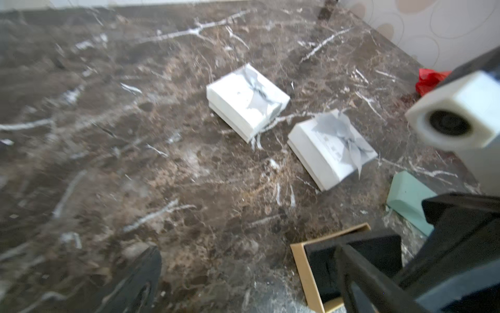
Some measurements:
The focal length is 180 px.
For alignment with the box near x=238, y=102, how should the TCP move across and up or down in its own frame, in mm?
Left 10 millimetres, then up 48 millimetres

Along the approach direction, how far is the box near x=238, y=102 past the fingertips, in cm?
13.9 centimetres

